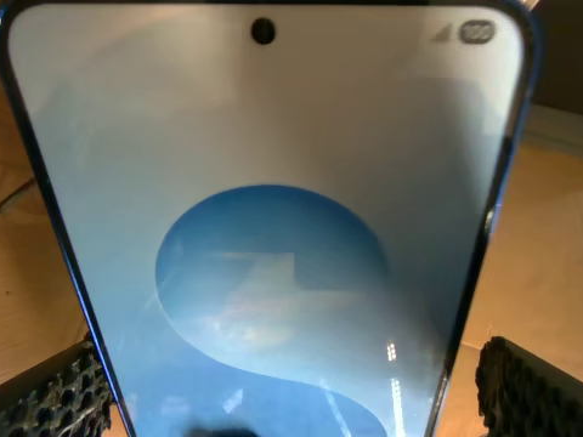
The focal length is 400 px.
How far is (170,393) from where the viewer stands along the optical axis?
0.314 ft

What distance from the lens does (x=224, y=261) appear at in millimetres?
77

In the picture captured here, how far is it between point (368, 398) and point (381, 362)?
13 mm

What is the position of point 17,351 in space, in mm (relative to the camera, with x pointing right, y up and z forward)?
(-248, -120, 361)

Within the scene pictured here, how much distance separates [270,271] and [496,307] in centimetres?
77.8

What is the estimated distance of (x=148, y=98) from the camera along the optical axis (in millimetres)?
64

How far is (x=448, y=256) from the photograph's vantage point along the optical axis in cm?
7.4

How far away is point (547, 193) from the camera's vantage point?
2.391 ft

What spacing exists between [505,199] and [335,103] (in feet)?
2.586

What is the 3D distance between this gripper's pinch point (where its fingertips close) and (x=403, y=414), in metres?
0.030

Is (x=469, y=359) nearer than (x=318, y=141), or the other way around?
(x=318, y=141)

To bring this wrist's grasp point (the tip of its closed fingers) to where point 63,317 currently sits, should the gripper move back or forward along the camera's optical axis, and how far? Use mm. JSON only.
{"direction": "forward", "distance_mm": 318}

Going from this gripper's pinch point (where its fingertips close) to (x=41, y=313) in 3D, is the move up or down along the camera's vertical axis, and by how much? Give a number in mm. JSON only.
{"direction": "down", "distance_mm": 56}

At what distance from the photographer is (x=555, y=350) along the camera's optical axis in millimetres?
708

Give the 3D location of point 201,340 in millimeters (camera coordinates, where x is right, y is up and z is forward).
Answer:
(-20, -27, 88)

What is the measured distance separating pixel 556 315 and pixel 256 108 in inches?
33.09

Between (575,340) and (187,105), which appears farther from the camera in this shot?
(575,340)

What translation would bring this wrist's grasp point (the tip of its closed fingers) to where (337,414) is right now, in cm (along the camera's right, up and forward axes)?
(0.9, -1.5, 0.2)

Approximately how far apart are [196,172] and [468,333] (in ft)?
2.589

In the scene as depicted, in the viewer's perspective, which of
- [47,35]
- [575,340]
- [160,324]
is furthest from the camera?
[575,340]

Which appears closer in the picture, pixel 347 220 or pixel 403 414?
pixel 347 220

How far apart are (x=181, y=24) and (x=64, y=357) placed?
0.069m

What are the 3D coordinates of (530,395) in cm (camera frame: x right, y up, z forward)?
(5.0, -3.7, 8.0)

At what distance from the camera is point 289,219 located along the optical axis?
7.1cm

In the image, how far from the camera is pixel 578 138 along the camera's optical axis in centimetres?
74.5

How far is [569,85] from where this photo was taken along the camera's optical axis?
0.741m

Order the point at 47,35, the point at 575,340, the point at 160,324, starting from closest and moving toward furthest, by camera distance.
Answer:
the point at 47,35, the point at 160,324, the point at 575,340
